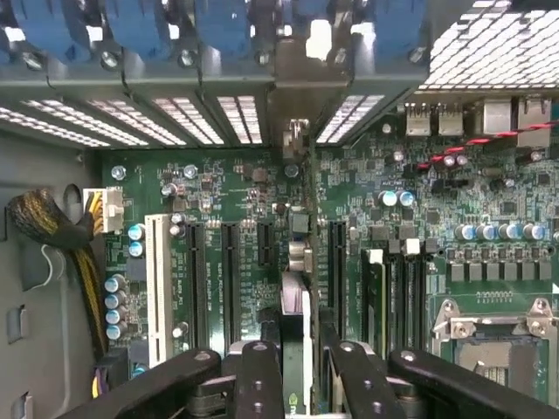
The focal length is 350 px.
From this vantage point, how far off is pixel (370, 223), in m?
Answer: It's 0.202m away.
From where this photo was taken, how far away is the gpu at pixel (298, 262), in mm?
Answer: The camera is 147mm from the gpu at pixel (298, 262).
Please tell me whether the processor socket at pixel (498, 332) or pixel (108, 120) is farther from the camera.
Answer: The processor socket at pixel (498, 332) is the more distant one.
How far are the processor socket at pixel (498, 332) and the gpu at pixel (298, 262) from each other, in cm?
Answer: Just about 14.4cm.
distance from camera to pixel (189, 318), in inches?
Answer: Depth: 7.9in.
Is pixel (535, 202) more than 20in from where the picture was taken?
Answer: No.
